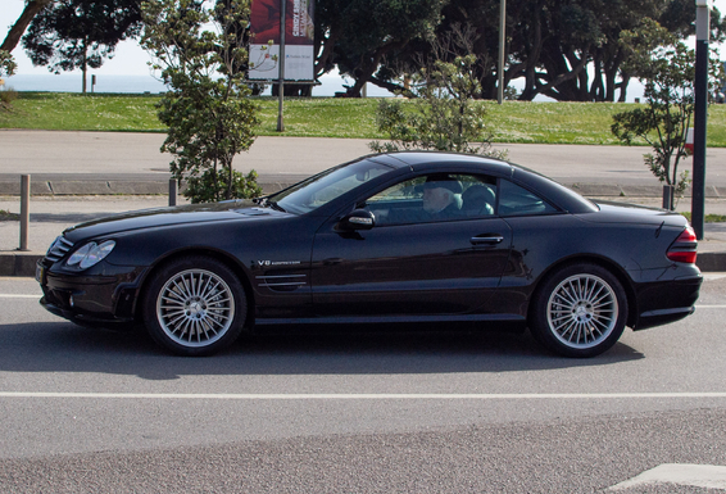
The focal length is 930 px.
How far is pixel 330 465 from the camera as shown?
4528mm

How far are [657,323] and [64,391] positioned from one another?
4300 mm

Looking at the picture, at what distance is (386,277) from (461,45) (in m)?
42.8

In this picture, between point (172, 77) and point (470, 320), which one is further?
point (172, 77)

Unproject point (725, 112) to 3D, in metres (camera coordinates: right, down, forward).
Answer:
(16.38, -6.09, 42.28)

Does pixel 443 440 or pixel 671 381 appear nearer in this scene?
pixel 443 440

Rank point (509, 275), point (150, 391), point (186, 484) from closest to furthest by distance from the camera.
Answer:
point (186, 484)
point (150, 391)
point (509, 275)

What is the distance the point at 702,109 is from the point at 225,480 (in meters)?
9.26

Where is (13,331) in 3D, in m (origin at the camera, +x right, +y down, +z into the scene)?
(-2.70, 0.65, 7.22)

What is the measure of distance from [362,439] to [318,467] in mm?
488

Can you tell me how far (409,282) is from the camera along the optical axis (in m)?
6.71

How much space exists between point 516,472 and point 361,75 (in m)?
51.3

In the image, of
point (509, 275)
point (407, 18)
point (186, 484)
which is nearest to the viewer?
point (186, 484)

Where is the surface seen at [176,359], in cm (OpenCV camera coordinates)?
(-130, 79, 651)

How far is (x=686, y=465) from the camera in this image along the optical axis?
15.2ft

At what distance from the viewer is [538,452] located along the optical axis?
479 centimetres

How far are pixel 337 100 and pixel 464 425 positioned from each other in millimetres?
35027

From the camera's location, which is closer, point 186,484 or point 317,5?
point 186,484

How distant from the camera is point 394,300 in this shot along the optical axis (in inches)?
264

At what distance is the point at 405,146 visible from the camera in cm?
1294

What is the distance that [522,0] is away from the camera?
5327 centimetres

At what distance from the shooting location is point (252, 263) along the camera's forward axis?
21.4ft

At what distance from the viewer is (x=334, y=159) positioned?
75.2ft
